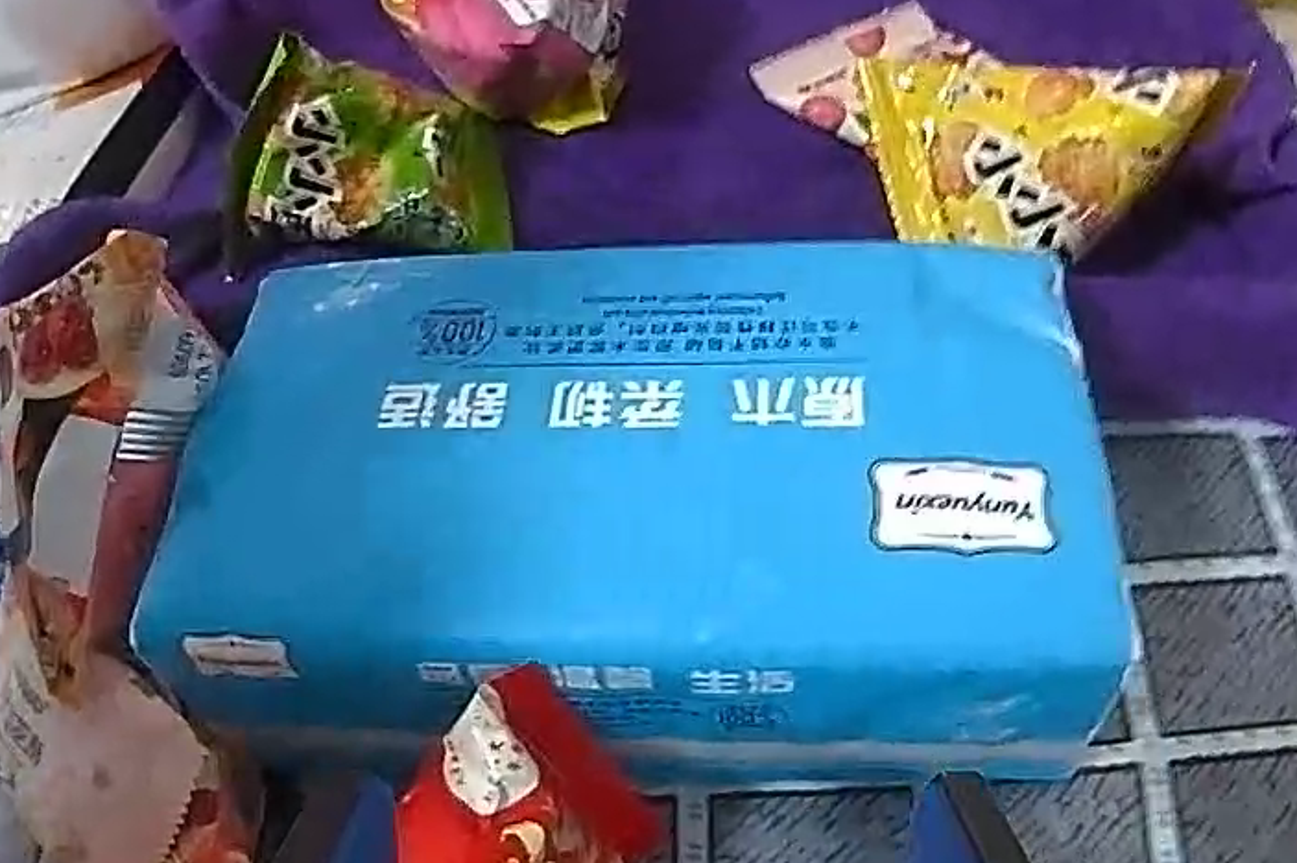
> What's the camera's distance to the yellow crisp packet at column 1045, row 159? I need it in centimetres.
22.9 cm
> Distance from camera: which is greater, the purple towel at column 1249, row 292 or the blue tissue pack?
The purple towel
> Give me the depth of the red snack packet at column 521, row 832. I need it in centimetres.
15.6 cm
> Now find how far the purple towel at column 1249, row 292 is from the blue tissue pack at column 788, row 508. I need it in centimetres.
12.1 cm
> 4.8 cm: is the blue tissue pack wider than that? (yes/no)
Yes
